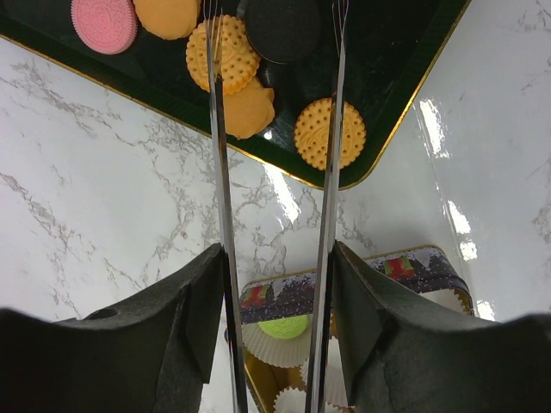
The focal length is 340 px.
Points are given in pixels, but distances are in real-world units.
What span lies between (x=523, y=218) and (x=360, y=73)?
154 mm

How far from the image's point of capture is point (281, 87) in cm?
22.9

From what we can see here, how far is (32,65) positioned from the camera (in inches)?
10.05

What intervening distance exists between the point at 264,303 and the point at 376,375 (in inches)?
7.15

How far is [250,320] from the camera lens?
240 mm

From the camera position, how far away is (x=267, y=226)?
271mm

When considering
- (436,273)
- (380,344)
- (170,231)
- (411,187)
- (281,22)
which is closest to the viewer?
(380,344)

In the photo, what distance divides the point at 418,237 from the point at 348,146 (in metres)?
0.092

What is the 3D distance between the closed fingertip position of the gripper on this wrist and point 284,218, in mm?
117

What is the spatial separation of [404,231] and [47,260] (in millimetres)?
324

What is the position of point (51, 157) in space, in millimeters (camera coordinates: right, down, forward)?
(-192, -43, 280)

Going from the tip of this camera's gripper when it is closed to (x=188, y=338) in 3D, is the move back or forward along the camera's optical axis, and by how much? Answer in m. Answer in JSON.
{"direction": "back", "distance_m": 0.061}

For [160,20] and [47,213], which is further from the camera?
[47,213]

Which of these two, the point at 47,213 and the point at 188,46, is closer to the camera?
the point at 188,46

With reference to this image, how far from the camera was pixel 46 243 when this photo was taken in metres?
0.313

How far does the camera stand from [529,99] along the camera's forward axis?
0.211 m

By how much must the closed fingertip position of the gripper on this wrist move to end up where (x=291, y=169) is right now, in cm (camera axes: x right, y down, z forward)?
(0.9, -4.4, 8.0)

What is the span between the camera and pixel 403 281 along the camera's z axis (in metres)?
0.223

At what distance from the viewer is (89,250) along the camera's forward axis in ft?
1.008

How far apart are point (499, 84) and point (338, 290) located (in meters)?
0.181

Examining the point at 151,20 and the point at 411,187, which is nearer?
the point at 151,20

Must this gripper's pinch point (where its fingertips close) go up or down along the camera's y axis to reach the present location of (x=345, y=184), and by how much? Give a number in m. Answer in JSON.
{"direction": "up", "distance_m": 0.034}

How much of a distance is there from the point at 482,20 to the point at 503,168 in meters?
0.095

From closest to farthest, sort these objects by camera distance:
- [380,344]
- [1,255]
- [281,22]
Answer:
[380,344] < [281,22] < [1,255]

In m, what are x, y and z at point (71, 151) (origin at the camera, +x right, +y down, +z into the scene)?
(-0.173, -0.046, 0.276)

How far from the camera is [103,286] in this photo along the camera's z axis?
319mm

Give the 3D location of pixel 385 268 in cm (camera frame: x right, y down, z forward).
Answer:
(7.6, 4.4, 24.5)
